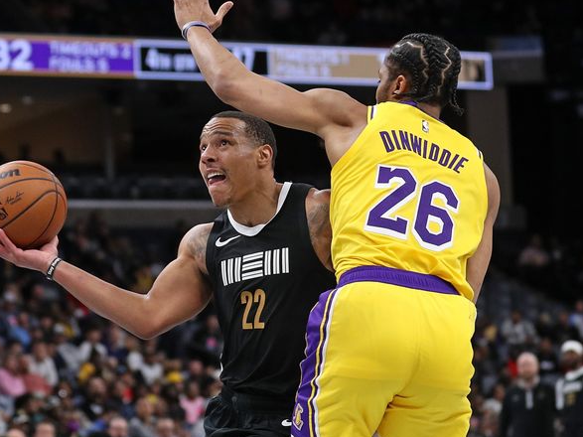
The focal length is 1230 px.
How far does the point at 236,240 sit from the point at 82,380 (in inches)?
396

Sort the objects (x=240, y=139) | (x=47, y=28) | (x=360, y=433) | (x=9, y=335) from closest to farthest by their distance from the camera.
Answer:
1. (x=360, y=433)
2. (x=240, y=139)
3. (x=9, y=335)
4. (x=47, y=28)

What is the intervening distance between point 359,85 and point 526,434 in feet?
32.3

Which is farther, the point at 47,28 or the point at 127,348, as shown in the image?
the point at 47,28

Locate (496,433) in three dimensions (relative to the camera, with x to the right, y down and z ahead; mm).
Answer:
(2257, 2373, 13700)

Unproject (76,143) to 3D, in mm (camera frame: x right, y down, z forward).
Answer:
(-4734, -1655, 27098)

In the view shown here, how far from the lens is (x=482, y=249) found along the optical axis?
425 cm

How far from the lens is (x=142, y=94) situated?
83.8ft

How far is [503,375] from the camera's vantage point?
16412mm

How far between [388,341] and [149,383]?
38.3 ft

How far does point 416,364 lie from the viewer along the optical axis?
383 centimetres

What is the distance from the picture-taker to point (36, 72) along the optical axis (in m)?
17.9

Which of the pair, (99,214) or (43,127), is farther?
(43,127)

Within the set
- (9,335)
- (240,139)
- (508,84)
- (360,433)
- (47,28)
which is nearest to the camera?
(360,433)

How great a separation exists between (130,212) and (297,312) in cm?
1909

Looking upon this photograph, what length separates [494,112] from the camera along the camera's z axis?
26651mm

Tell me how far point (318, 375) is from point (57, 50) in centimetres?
1500

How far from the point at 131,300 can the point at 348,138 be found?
3.69ft

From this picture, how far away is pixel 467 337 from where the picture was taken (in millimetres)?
3930

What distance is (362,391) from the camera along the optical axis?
383cm

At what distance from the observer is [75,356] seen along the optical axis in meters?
15.3

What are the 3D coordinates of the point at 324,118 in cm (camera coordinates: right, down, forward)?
(11, -32, 402)

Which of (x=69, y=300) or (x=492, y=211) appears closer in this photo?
(x=492, y=211)
